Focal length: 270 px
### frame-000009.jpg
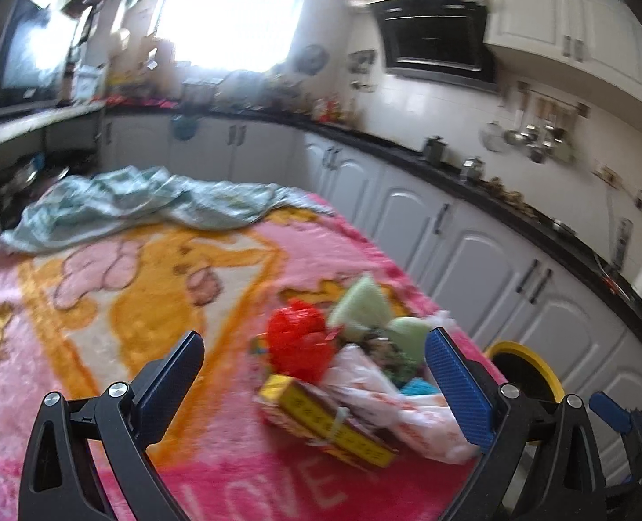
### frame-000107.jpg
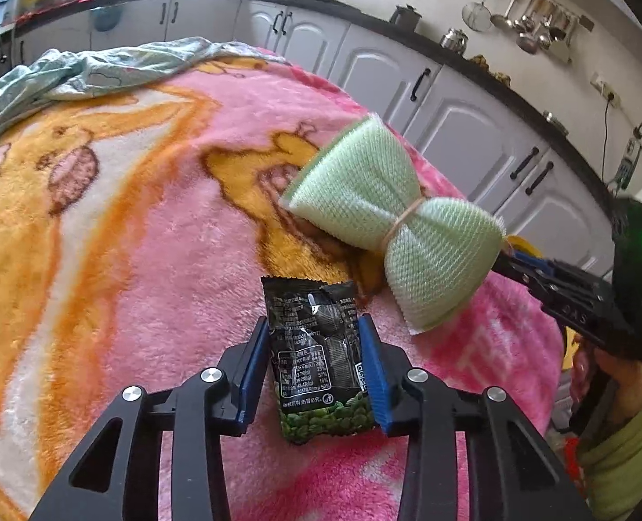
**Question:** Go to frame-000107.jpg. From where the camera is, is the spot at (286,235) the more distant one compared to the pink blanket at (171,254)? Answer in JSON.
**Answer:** {"result": true}

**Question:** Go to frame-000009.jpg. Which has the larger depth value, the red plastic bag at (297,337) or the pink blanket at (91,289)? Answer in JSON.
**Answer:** {"result": "pink blanket"}

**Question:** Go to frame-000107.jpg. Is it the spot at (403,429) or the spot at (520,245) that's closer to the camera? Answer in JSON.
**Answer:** {"result": "spot at (403,429)"}

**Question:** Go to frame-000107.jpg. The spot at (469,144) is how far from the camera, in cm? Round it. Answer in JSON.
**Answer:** {"result_cm": 67}

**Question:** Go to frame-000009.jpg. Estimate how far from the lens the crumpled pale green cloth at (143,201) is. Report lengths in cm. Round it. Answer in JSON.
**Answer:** {"result_cm": 42}

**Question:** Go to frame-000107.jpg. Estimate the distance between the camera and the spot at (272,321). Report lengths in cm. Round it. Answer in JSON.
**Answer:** {"result_cm": 11}

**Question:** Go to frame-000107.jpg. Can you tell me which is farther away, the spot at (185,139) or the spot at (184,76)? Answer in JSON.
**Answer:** {"result": "spot at (184,76)"}

